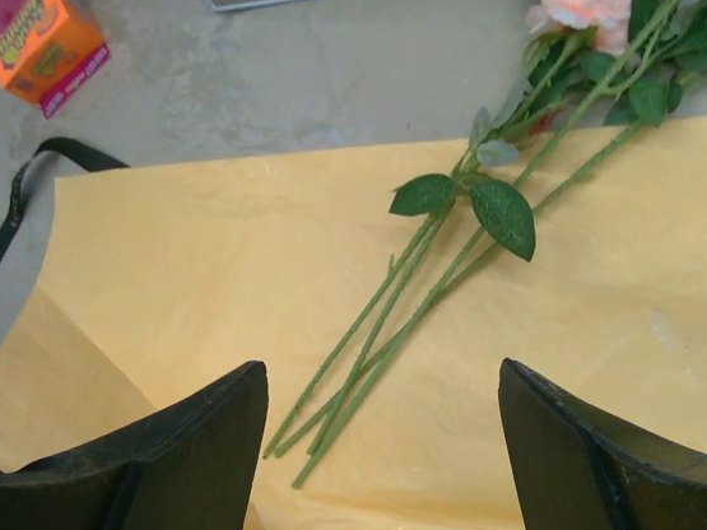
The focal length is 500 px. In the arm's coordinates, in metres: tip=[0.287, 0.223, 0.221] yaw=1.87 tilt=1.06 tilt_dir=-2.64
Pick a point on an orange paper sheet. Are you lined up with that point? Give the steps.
Orange paper sheet: pixel (185, 272)
Spot straight below the gripper: (488, 380)
Offset right in the image ≈ -0.256 m
Offset up in the image ≈ 0.095 m
Image right, in the arm's axes = (cos(yaw), sin(yaw)) = (cos(1.87), sin(1.87)) = (-0.295, 0.956)
Image up, in the arm's axes = (-sin(yaw), cos(yaw)) = (-0.956, -0.295)
Move = offset right × image right + offset up × image up = -0.256 × (-0.295, 0.956) + 0.095 × (-0.956, -0.295) = (-0.015, -0.273) m
Target = tip + move = (0.287, 0.223) + (-0.015, -0.273) = (0.272, -0.050) m
Length of the move = √((-0.015)² + (-0.273)²) = 0.273 m
Lined up (within 0.02 m)? 0.273 ≥ 0.02, so no
